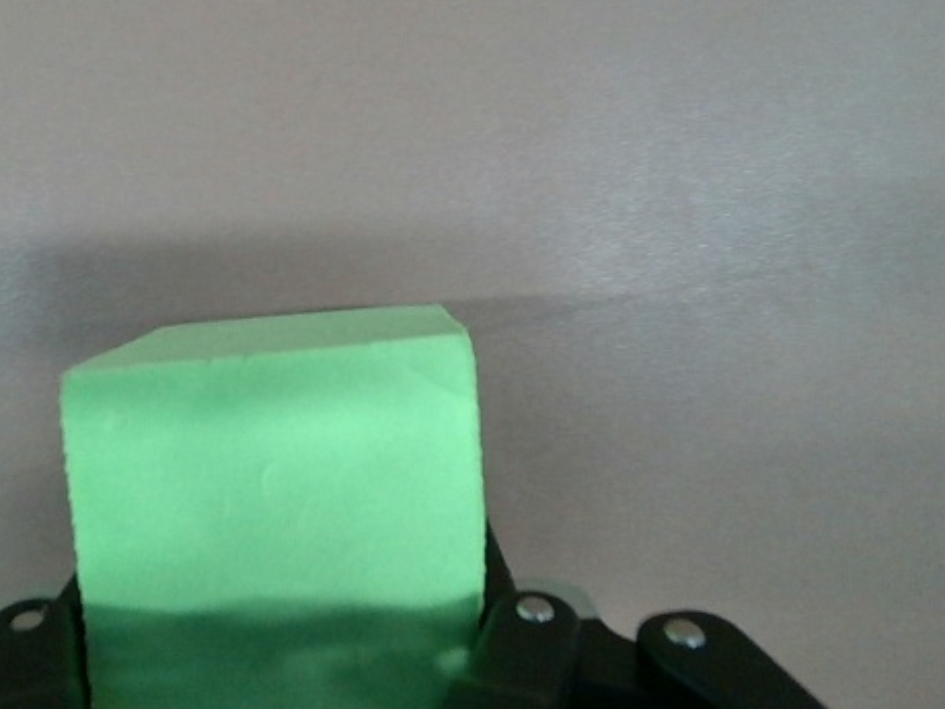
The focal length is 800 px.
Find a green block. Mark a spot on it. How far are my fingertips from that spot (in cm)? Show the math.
Where the fingertips would meet: at (304, 529), depth ≈ 16.4 cm
Green block: at (276, 473), depth ≈ 11.3 cm
Ahead = object depth - fingertip depth = 11.3 - 16.4 = -5.1 cm
Right of the fingertips ≈ -0.1 cm
Down from the fingertips ≈ -2.6 cm
Distance = √(ahead² + right² + down²) = √((-5.1)² + (-0.1)² + (-2.6)²) = 5.7 cm
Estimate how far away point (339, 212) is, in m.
0.21
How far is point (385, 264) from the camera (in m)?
0.21
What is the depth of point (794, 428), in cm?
20.0
